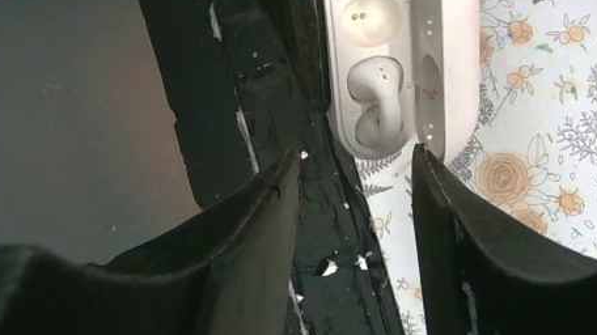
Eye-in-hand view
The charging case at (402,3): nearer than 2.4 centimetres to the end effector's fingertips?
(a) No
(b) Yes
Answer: (a) No
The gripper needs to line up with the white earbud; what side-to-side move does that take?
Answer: 0.6 centimetres right.
